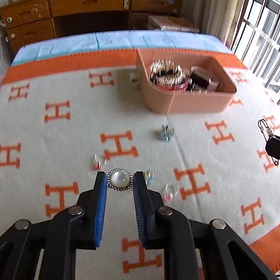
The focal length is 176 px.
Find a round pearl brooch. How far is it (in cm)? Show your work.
Pixel: (119, 180)
Edges: (119, 168), (119, 191)
Apparent span = 191 - 168 = 23 px
Physical span ≈ 1.7 cm
Depth = focal length · physical span / apparent span = 176 · 1.7 / 23 = 13.0 cm
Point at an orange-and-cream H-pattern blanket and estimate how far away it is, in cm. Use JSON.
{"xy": [49, 89], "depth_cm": 31.5}
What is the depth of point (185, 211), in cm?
19.3
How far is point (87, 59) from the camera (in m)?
0.37
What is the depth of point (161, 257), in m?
0.16
